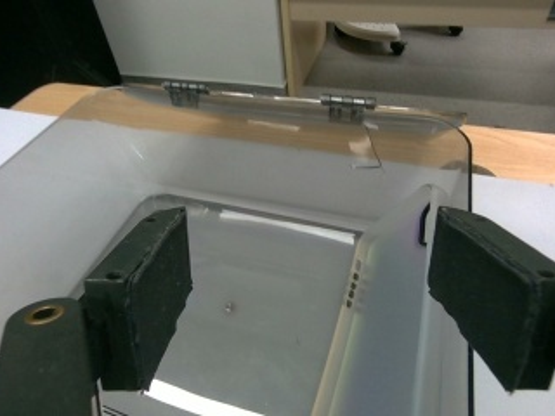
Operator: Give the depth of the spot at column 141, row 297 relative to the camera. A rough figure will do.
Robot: 7 centimeters.
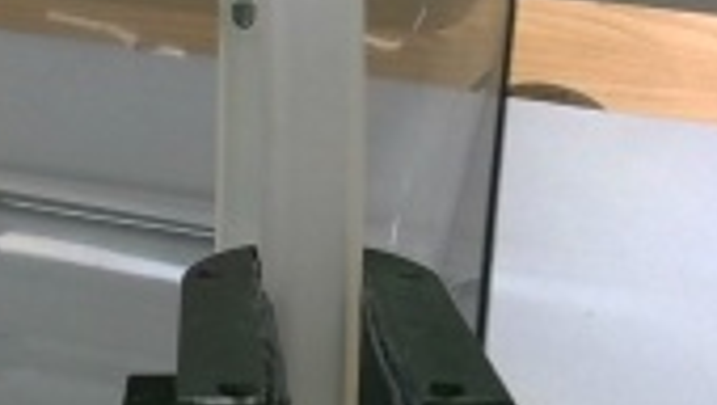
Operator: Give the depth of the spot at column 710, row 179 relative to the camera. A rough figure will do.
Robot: 30 centimeters.
